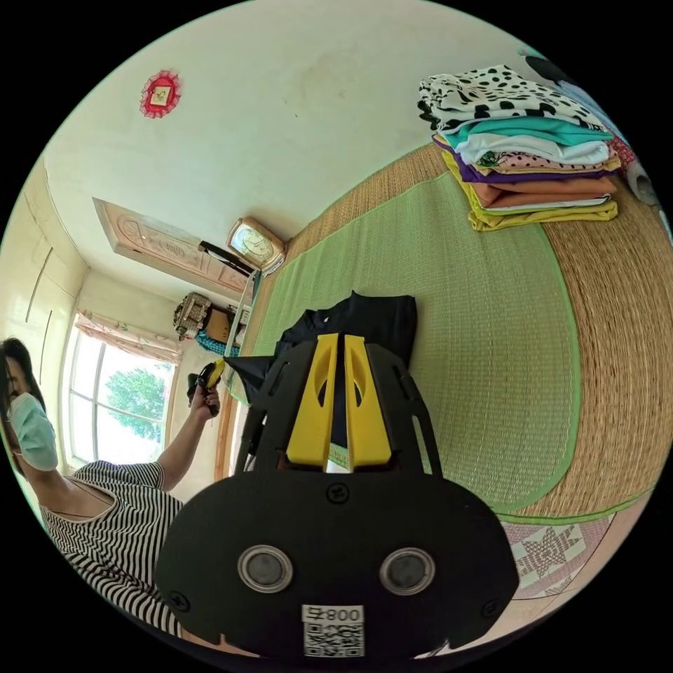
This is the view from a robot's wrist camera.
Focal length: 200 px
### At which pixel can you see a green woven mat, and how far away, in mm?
(484, 329), 282 mm

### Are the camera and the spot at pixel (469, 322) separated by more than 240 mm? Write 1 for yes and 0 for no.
1

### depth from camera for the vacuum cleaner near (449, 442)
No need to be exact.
I can't see the vacuum cleaner here.

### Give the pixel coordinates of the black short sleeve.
(375, 319)

